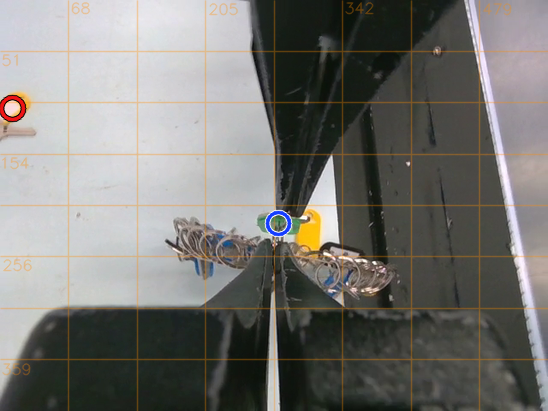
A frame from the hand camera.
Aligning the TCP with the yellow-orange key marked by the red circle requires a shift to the left.
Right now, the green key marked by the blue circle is 11 millimeters from the gripper tips.
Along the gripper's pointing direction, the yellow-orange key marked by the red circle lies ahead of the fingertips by 217 millimeters.
